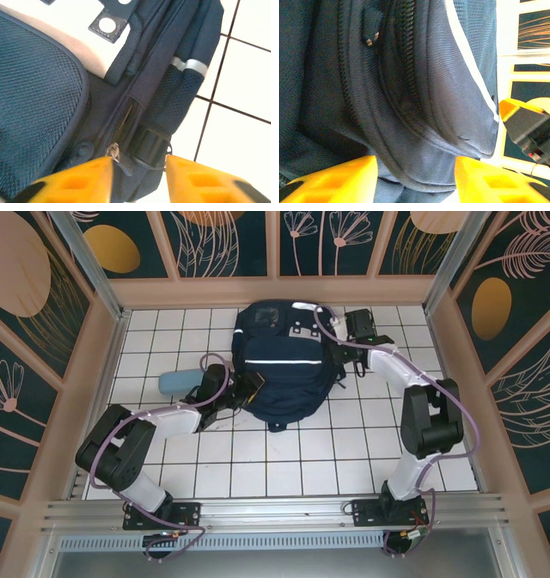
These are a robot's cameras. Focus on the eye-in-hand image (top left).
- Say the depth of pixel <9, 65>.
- About 105 mm
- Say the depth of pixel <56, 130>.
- About 100 mm
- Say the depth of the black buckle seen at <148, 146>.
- About 147 mm
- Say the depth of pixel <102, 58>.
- About 135 mm
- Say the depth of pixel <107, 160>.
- About 83 mm
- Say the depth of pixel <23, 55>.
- About 108 mm
